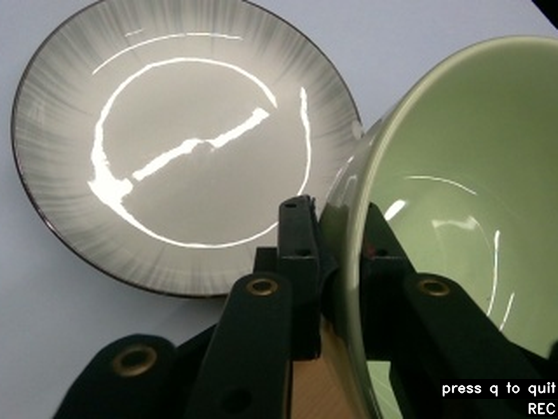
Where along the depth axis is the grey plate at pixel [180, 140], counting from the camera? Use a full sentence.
The grey plate at pixel [180, 140] lies at roughly 22.2 centimeters from the camera.
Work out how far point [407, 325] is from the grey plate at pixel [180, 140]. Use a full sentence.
The direct distance between point [407, 325] and the grey plate at pixel [180, 140] works out to 18.4 centimeters.
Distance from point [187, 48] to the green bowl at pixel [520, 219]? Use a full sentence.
As the crow flies, the green bowl at pixel [520, 219] to point [187, 48] is 20.8 centimeters.
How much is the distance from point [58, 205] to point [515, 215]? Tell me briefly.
Straight-line distance, point [58, 205] to point [515, 215]: 21.3 centimeters.
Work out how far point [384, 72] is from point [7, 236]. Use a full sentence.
Taking depth into account, point [384, 72] and point [7, 236] are 26.6 centimeters apart.
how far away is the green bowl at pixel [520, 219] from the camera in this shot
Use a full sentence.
The photo places the green bowl at pixel [520, 219] at a depth of 17.2 centimeters.
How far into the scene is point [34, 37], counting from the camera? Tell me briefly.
From the lens, point [34, 37] is about 22.3 centimeters away.
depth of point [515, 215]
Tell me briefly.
The range from the camera to point [515, 215] is 17.3 centimeters.
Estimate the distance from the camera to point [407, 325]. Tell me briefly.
Looking through the camera, point [407, 325] is about 6.8 centimeters away.
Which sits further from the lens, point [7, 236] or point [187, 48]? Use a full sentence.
Measured from the camera, the farther of point [187, 48] and point [7, 236] is point [187, 48].
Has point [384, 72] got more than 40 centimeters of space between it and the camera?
No.
